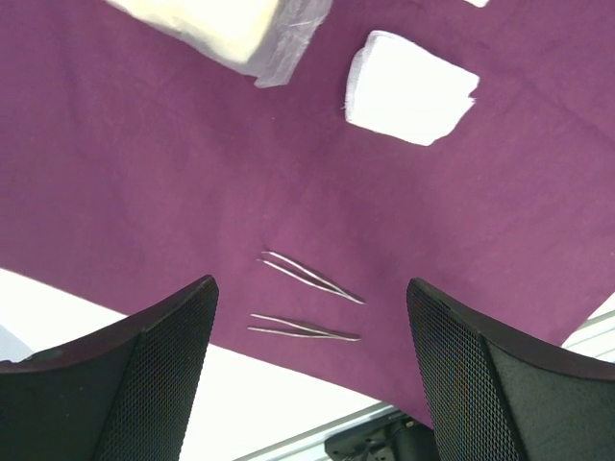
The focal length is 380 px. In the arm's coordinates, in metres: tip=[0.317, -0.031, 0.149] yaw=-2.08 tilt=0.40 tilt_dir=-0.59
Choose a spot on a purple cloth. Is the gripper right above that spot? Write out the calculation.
Purple cloth: pixel (155, 170)
Going straight down, the gripper lands at: (306, 178)
Gap right in the picture ≈ -0.105 m
Gap up in the picture ≈ 0.008 m
Picture right, in the arm's axes = (cos(yaw), sin(yaw)) = (cos(-2.08), sin(-2.08)) = (-0.487, -0.873)
Picture up, in the arm's axes = (-sin(yaw), cos(yaw)) = (0.873, -0.487)
Move = gap right × picture right + gap up × picture up = -0.105 × (-0.487, -0.873) + 0.008 × (0.873, -0.487) = (0.058, 0.088) m
Goal = tip + move = (0.317, -0.031) + (0.058, 0.088) = (0.375, 0.057) m
Distance to move = √(0.058² + 0.088²) = 0.105 m
Lined up (within 0.02 m)? 0.105 ≥ 0.02, so no
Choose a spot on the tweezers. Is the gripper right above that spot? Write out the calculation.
Tweezers: pixel (310, 279)
Going straight down, the gripper lands at: (306, 178)
Gap right in the picture ≈ 0.004 m
Gap up in the picture ≈ -0.087 m
Picture right, in the arm's axes = (cos(yaw), sin(yaw)) = (cos(-2.08), sin(-2.08)) = (-0.487, -0.873)
Picture up, in the arm's axes = (-sin(yaw), cos(yaw)) = (0.873, -0.487)
Move = gap right × picture right + gap up × picture up = 0.004 × (-0.487, -0.873) + (-0.087) × (0.873, -0.487) = (-0.078, 0.039) m
Goal = tip + move = (0.317, -0.031) + (-0.078, 0.039) = (0.239, 0.008) m
Distance to move = √((-0.078)² + 0.039²) = 0.087 m
Lined up (within 0.02 m)? 0.087 ≥ 0.02, so no
